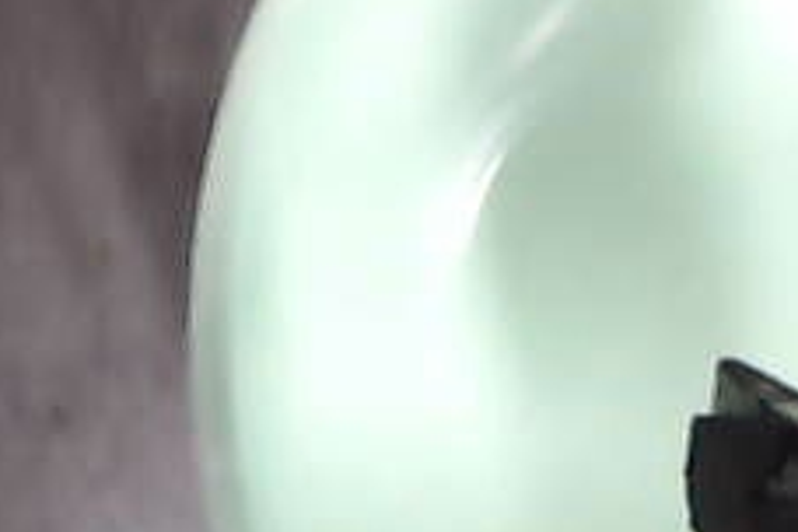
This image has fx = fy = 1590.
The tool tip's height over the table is 0.053 meters.
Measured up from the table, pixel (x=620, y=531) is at 0.000 meters.
